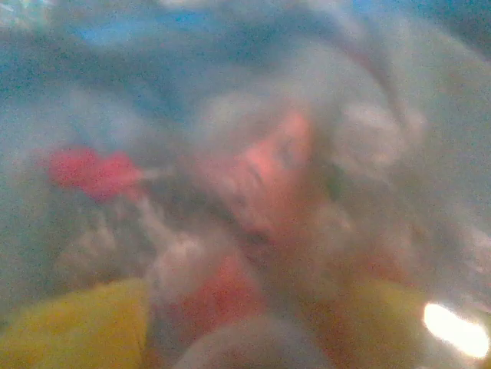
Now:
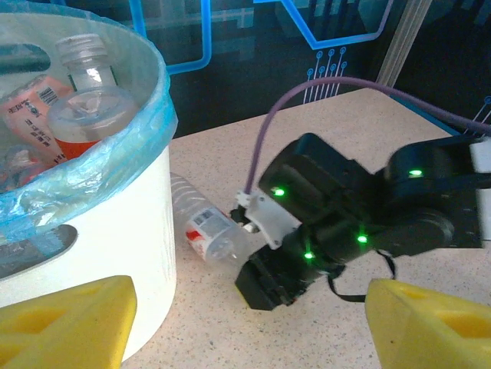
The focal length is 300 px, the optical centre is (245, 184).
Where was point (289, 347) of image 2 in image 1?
out of view
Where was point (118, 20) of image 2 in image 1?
out of view
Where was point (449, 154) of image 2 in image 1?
moved
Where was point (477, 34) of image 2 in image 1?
out of view
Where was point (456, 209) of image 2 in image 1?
moved
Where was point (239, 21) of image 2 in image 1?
out of view
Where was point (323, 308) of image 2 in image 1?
out of view
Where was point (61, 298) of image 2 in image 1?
on the gripper
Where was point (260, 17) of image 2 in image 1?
out of view
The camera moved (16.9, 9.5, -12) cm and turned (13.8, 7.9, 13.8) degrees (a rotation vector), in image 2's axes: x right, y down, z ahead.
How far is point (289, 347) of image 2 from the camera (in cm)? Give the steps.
Match in image 1: out of view, so can't triangulate
Depth by eye ≈ 36.5 cm
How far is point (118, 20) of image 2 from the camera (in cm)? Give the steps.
Match in image 1: out of view, so can't triangulate
Depth by eye ≈ 45.1 cm
